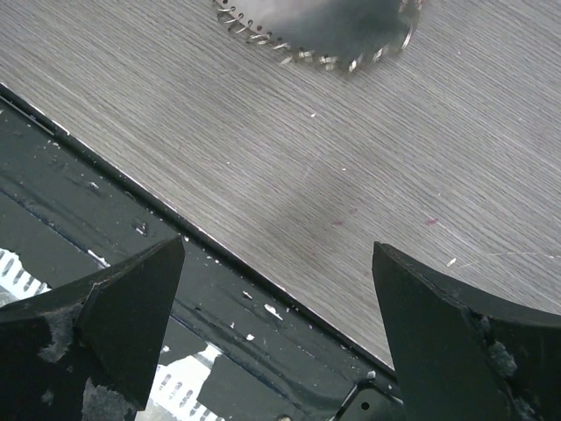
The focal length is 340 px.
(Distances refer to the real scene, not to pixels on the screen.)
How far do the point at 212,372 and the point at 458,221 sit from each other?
0.23 meters

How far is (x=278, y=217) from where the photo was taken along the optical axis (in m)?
0.28

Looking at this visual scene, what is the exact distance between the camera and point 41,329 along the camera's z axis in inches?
2.51

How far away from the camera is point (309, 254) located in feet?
0.90

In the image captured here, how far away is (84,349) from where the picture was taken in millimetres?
78

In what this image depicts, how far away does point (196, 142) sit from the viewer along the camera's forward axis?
0.28 m

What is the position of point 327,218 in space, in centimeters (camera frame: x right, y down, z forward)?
(3.6, 0.7, 27.2)

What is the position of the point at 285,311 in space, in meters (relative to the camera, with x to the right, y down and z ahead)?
(0.003, 0.081, 0.275)

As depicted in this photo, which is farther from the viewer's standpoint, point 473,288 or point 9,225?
point 9,225

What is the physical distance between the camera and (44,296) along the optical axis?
0.09 meters

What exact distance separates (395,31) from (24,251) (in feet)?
1.16

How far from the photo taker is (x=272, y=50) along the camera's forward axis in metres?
0.27

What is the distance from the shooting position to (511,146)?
0.861ft

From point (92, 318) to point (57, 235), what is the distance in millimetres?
250

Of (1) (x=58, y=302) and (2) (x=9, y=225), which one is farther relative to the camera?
(2) (x=9, y=225)

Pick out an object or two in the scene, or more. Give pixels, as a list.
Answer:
- chain (289, 54)

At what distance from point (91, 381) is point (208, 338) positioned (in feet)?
0.68

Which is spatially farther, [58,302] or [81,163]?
[81,163]
